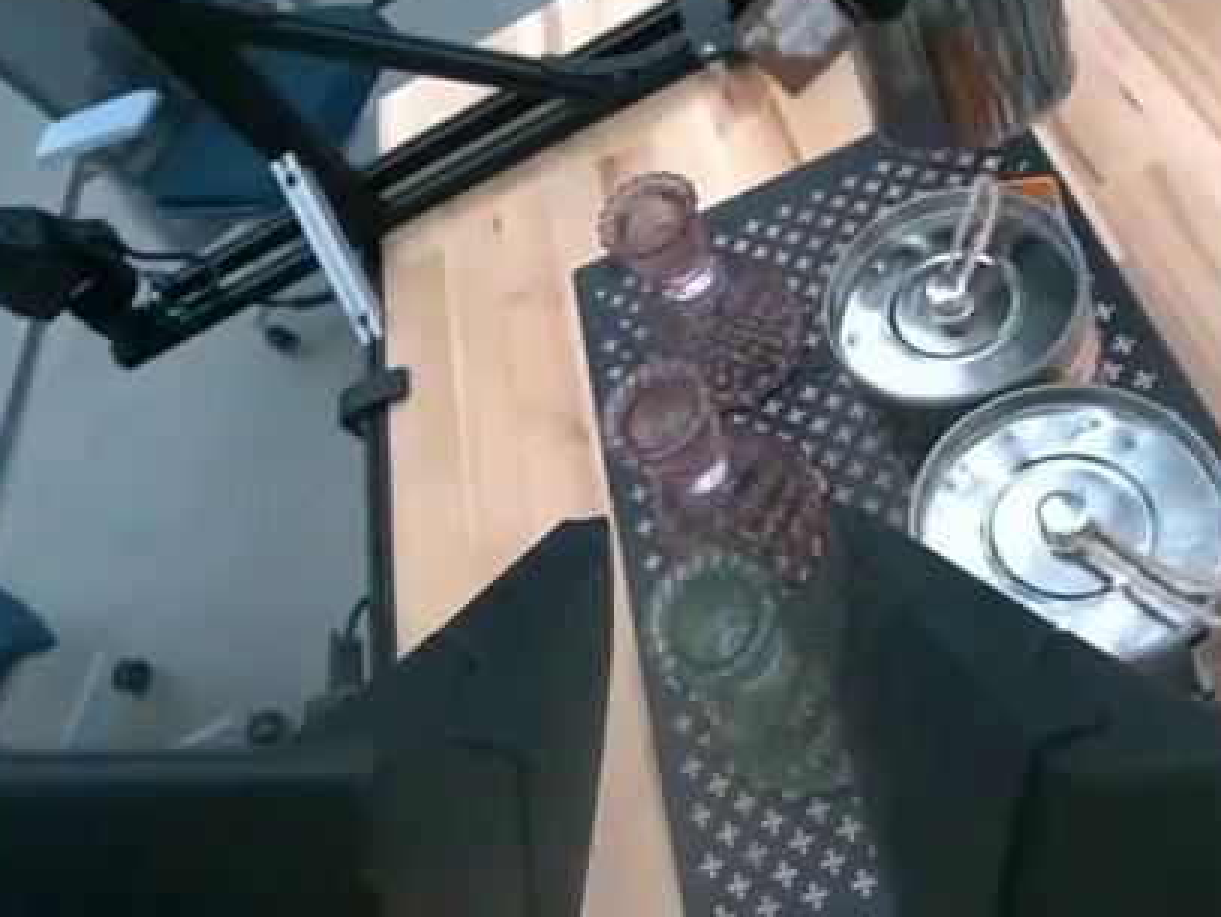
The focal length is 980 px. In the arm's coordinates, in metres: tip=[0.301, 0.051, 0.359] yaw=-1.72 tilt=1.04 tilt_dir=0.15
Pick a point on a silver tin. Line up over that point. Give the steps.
Silver tin: at (1090, 449)
Where the gripper would land: (1074, 908)
Error right in the picture ≈ 0.045 m
Error up in the picture ≈ 0.083 m
Picture right, in the arm's axes = (cos(yaw), sin(yaw)) = (cos(-1.72), sin(-1.72)) = (-0.149, -0.989)
Picture up, in the arm's axes = (-sin(yaw), cos(yaw)) = (0.989, -0.149)
Move = error right * picture right + error up * picture up = 0.045 * (-0.149, -0.989) + 0.083 * (0.989, -0.149) = (0.075, -0.057) m
New position = tip + move = (0.301, 0.051) + (0.075, -0.057) = (0.376, -0.006) m
Length of the move = sqrt(0.075^2 + (-0.057)^2) = 0.094 m
Lined up to begin with (within 0.02 m)? 0.094 >= 0.02, so no
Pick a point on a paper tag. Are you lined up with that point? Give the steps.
Paper tag: at (801, 25)
Where the gripper would land: (1074, 908)
Error right in the picture ≈ -0.003 m
Error up in the picture ≈ 0.241 m
Picture right, in the arm's axes = (cos(yaw), sin(yaw)) = (cos(-1.72), sin(-1.72)) = (-0.149, -0.989)
Picture up, in the arm's axes = (-sin(yaw), cos(yaw)) = (0.989, -0.149)
Move = error right * picture right + error up * picture up = -0.003 * (-0.149, -0.989) + 0.241 * (0.989, -0.149) = (0.239, -0.033) m
New position = tip + move = (0.301, 0.051) + (0.239, -0.033) = (0.540, 0.018) m
Length of the move = sqrt(0.239^2 + (-0.033)^2) = 0.241 m
Lined up (within 0.02 m)? 0.241 >= 0.02, so no
